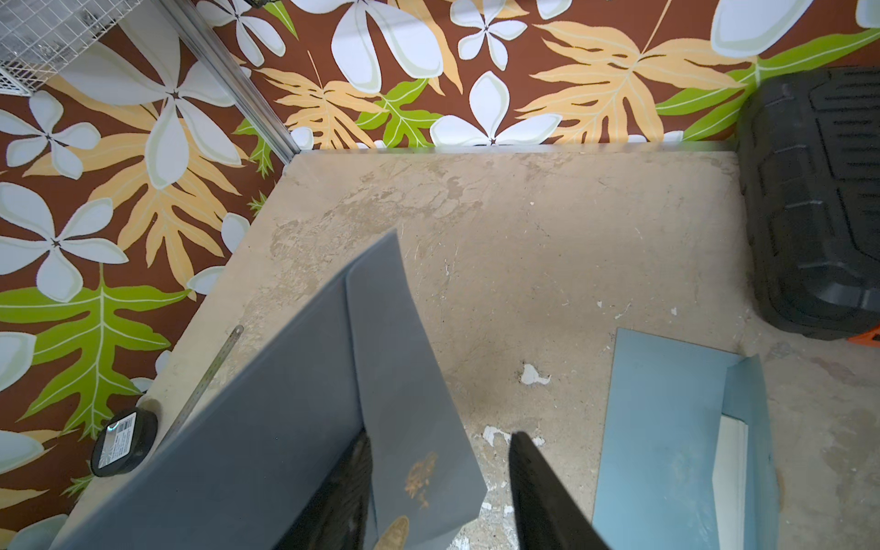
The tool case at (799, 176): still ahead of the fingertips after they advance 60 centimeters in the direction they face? No.
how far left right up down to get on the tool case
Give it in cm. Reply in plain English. Needs 33 centimeters right and 4 centimeters up to point at the tool case.
